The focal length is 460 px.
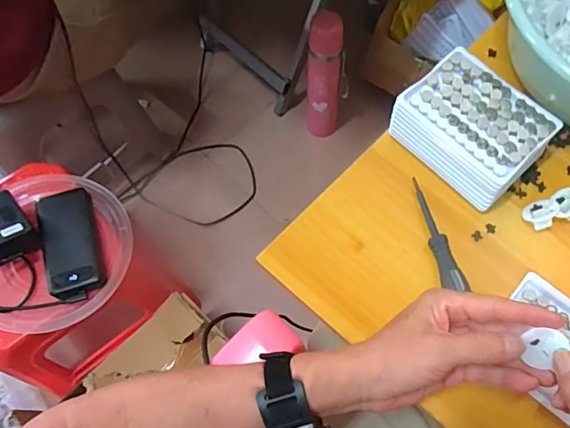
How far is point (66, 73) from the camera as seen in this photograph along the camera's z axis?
702mm

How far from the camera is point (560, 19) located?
0.485 meters

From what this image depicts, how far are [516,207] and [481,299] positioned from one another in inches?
6.66

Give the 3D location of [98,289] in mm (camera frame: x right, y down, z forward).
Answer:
(-242, 104, 625)

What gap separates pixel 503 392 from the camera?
36.4 cm

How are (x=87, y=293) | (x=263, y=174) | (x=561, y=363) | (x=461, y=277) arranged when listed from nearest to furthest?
(x=561, y=363) < (x=461, y=277) < (x=87, y=293) < (x=263, y=174)

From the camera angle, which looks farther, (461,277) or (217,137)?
(217,137)

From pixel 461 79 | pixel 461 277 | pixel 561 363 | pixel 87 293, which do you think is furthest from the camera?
pixel 87 293

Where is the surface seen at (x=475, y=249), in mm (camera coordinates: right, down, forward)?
(184, 34, 424)

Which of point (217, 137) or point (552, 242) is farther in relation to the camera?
point (217, 137)

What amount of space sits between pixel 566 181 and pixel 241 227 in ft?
2.084

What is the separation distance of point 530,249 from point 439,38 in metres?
0.638

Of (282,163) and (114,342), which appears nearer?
(114,342)

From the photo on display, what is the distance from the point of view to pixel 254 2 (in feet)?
3.299

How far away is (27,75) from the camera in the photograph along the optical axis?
2.261ft

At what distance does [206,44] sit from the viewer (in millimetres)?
1074

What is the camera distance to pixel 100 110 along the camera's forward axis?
88.5 cm

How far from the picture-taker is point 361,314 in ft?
1.336

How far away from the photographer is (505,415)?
1.165 feet

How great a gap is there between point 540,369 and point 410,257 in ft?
0.534

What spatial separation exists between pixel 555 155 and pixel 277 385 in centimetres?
36.6

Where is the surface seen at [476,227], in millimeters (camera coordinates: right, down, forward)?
(188, 14, 433)

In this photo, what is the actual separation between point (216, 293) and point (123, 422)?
592 millimetres
